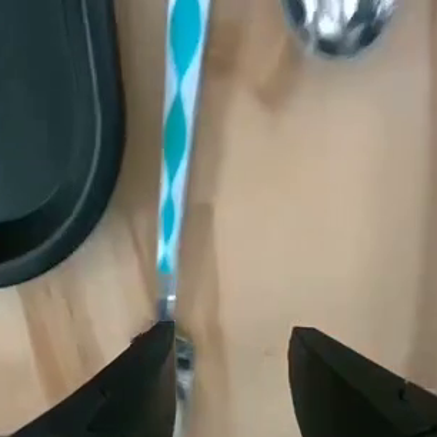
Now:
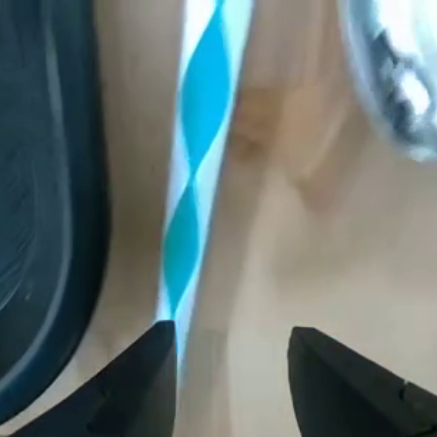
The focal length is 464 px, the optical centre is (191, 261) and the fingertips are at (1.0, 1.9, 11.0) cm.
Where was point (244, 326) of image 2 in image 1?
[226, 203]
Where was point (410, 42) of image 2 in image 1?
out of view
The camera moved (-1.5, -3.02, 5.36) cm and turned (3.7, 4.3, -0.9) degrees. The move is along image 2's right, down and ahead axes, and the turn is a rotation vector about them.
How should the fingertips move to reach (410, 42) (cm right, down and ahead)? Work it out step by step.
In image 1: out of view, so can't triangulate
Depth by eye ≈ 9.5 cm
Right of the camera = (x - centre x) × depth / focal length = (410 - 191) × 9.5 / 464 = 4.5 cm
Down from the camera = (y - centre y) × depth / focal length = (42 - 261) × 9.5 / 464 = -4.5 cm
From the fingertips = (right, down, depth) - fingertips = (4.5, -4.5, 9.5) - (1.0, 1.9, 11.0) = (3.5, -6.4, -1.5) cm
Would the fingertips close on that exact spot? no
